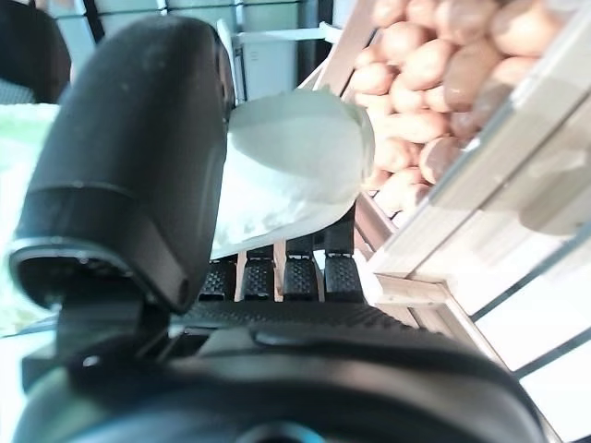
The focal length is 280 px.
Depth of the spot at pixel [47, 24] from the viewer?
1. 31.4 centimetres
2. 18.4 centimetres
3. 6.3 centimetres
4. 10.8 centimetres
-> 2.
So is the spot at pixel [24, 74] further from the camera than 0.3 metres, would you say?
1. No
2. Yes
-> 1.
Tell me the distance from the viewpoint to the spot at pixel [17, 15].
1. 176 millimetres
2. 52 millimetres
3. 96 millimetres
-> 1.
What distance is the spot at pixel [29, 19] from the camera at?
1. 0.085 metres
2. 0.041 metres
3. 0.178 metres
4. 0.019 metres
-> 3.
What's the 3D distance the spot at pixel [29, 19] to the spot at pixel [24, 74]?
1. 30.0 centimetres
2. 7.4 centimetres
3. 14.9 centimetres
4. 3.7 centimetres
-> 4.
